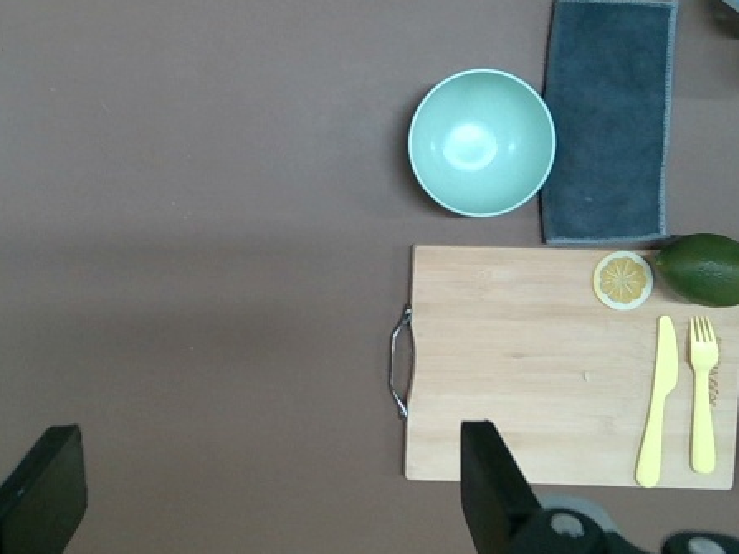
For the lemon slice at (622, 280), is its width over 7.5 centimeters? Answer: no
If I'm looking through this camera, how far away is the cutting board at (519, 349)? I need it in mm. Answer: roughly 629 millimeters
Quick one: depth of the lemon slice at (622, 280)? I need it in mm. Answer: roughly 622 millimeters
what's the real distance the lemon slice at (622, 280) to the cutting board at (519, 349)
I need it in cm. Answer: roughly 12.1 centimeters
